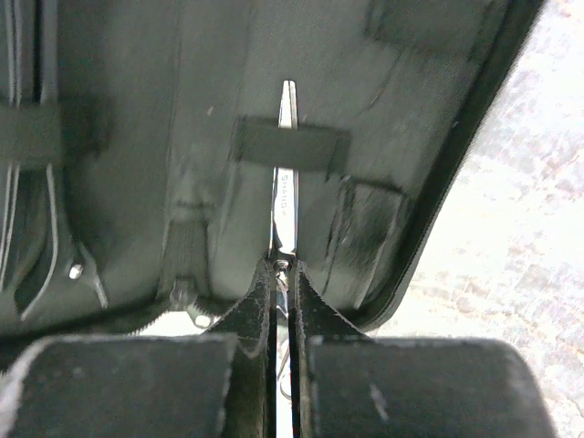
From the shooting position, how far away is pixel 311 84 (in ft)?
0.419

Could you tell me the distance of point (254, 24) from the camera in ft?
0.391

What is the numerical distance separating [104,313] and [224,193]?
0.234ft

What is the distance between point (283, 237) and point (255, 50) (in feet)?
0.234

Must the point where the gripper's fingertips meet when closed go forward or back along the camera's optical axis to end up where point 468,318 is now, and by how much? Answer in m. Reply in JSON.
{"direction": "forward", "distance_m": 0.026}

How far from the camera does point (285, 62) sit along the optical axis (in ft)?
0.408

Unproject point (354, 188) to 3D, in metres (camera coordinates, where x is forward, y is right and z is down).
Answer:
(0.144, 0.026, -0.013)

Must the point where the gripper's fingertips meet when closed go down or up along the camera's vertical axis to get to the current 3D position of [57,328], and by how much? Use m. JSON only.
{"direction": "down", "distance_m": 0.021}

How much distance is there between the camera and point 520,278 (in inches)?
6.50

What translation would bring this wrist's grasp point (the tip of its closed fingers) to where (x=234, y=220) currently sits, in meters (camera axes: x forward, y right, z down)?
(0.001, -0.022, -0.021)

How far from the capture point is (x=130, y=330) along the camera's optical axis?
0.150 meters

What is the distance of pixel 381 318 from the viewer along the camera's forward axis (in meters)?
0.170

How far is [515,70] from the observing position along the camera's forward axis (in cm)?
12.7

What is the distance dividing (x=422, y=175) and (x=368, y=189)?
2.2 centimetres

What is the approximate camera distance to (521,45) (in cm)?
11.9

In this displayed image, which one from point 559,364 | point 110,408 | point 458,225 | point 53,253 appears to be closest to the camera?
point 110,408

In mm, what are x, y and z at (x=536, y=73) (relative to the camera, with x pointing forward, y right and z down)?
(127, 89, -53)

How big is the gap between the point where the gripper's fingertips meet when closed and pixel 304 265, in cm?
1.1

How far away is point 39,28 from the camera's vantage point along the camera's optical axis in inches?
3.36

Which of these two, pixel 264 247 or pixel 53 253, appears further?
pixel 264 247

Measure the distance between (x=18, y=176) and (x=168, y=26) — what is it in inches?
2.64

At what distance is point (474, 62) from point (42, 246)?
157 millimetres

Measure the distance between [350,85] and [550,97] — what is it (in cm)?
7.5

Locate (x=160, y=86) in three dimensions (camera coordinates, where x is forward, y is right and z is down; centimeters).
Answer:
(12.6, -4.6, -4.8)

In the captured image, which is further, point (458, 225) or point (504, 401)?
point (458, 225)

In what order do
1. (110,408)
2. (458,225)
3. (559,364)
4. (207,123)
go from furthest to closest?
(559,364), (458,225), (207,123), (110,408)

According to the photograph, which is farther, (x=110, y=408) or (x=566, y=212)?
(x=566, y=212)
